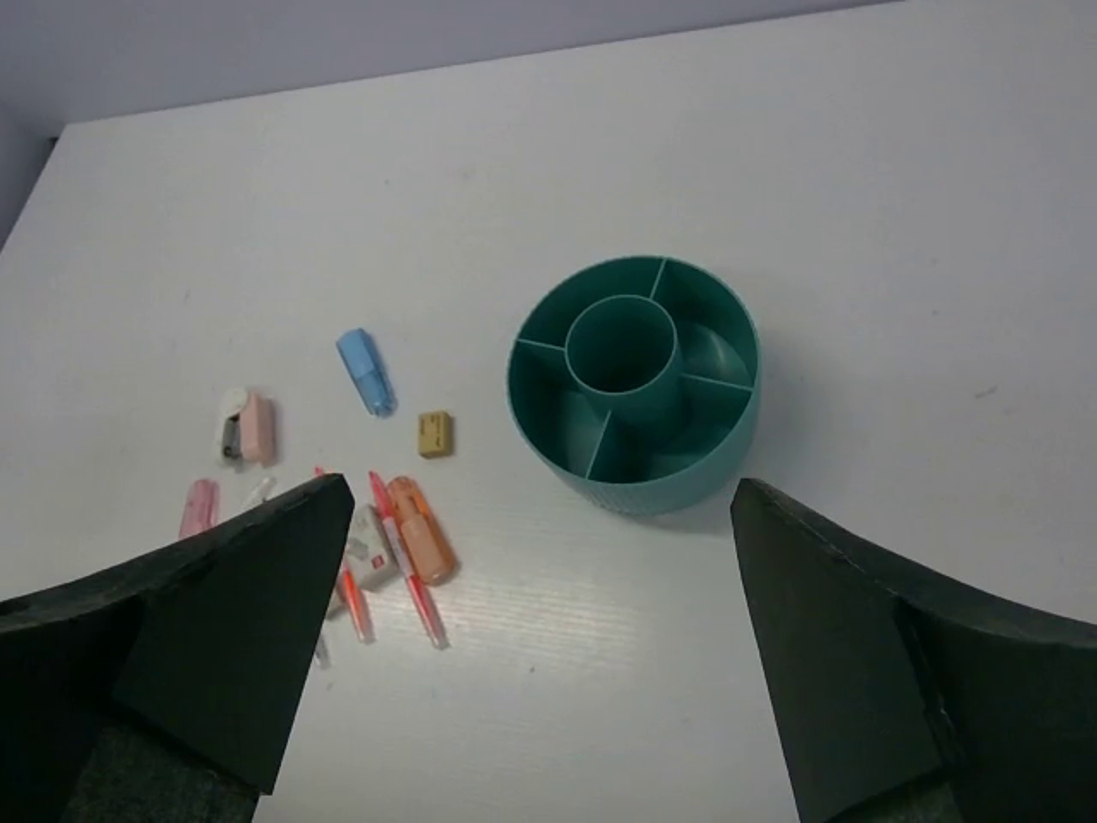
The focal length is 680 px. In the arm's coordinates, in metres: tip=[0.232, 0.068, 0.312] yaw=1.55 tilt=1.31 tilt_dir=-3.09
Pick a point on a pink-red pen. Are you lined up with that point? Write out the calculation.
Pink-red pen: at (417, 590)
Going straight down, the gripper lands at: (691, 632)
Offset right in the image: about -0.185 m
Offset up in the image: about 0.032 m
Image right, in the arm's axes = (cos(yaw), sin(yaw)) = (cos(1.55), sin(1.55)) = (0.021, 1.000)
Image up, in the arm's axes = (-sin(yaw), cos(yaw)) = (-1.000, 0.021)
Move = offset right * image right + offset up * image up = -0.185 * (0.021, 1.000) + 0.032 * (-1.000, 0.021) = (-0.036, -0.184) m
Target = tip + move = (0.232, 0.068) + (-0.036, -0.184) = (0.196, -0.116) m
Length of the move = sqrt((-0.036)^2 + (-0.184)^2) = 0.187 m
Lined up (within 0.02 m)? 0.187 >= 0.02, so no
